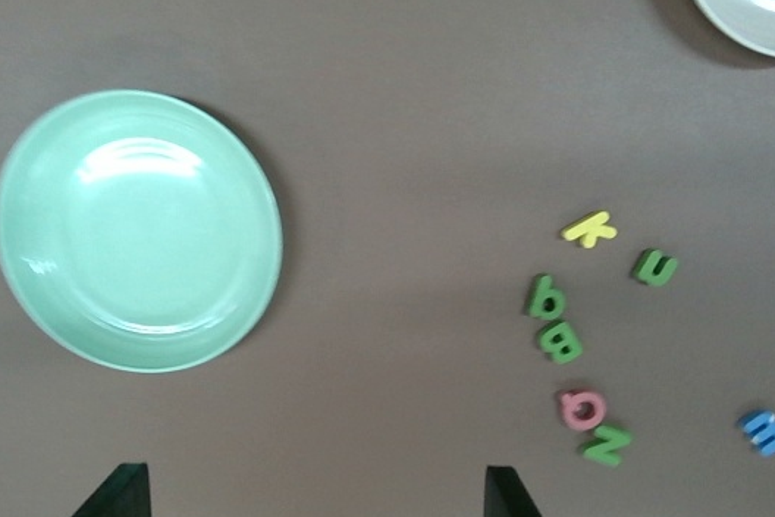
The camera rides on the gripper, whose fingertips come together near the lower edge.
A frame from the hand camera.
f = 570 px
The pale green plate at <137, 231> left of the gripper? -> Yep.
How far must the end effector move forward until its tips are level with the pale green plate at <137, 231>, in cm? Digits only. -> 26.0
